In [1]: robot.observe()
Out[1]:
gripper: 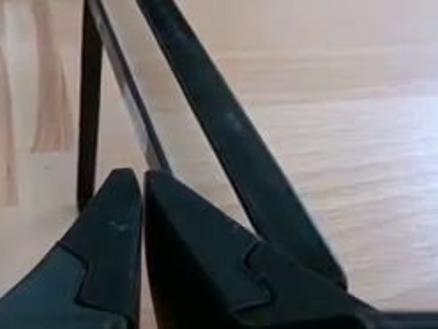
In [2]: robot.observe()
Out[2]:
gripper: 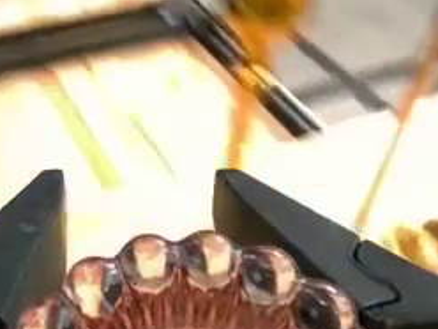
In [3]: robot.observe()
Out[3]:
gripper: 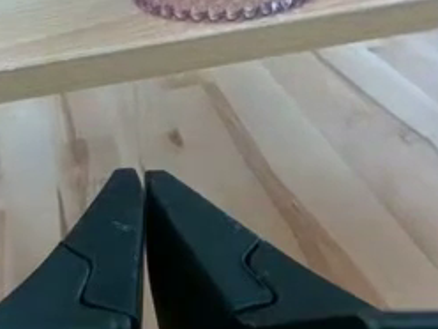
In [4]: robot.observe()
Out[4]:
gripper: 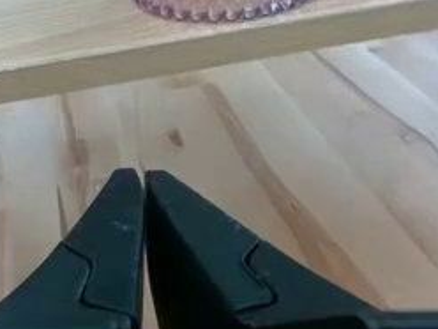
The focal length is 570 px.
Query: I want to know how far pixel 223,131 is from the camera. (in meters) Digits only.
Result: 0.404
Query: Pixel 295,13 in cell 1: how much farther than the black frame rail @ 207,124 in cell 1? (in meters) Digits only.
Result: 0.125
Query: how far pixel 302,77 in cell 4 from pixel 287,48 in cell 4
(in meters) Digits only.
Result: 0.278
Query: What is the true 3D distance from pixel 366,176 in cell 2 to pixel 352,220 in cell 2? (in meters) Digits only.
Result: 0.038
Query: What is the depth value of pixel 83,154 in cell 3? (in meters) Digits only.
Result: 0.385
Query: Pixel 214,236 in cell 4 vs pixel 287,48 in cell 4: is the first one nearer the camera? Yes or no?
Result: Yes.
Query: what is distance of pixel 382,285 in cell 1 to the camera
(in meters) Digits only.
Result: 0.143
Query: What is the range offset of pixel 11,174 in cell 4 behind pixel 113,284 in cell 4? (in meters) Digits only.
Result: 0.303
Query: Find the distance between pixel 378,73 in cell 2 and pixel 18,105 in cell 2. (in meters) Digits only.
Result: 1.899
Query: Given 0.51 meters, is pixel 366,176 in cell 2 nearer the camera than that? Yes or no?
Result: Yes.
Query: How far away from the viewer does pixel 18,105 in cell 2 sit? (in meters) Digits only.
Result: 0.583
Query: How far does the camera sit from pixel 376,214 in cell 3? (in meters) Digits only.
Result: 0.335
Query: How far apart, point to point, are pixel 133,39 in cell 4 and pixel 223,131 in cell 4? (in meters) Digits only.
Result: 0.225
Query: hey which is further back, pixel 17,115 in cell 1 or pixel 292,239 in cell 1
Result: pixel 17,115 in cell 1
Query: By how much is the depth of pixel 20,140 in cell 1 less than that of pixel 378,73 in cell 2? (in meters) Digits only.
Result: 1.909
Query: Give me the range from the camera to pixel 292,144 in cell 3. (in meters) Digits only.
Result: 0.391
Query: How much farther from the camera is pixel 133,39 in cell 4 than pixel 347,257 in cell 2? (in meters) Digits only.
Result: 0.103
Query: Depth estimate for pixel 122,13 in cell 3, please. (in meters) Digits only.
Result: 0.201
